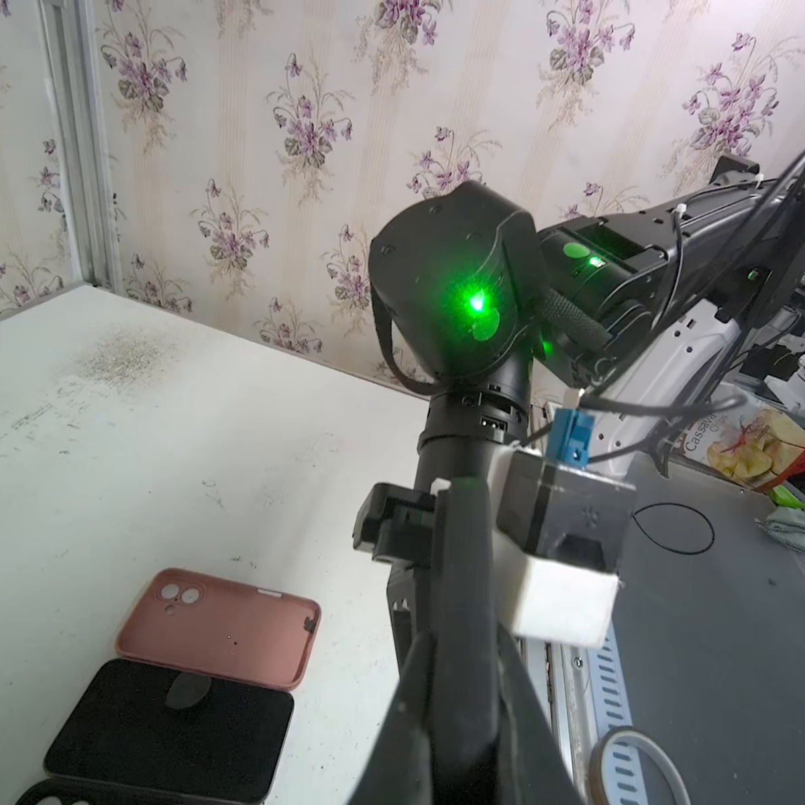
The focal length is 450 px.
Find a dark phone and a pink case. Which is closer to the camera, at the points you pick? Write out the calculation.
Dark phone: pixel (163, 730), depth: about 32.7 cm
Pink case: pixel (243, 632), depth: about 39.8 cm
Depths: 32.7 < 39.8
Closer to the camera: dark phone
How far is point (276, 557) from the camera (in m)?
0.46
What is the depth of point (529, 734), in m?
0.07
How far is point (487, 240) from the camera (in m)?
0.19
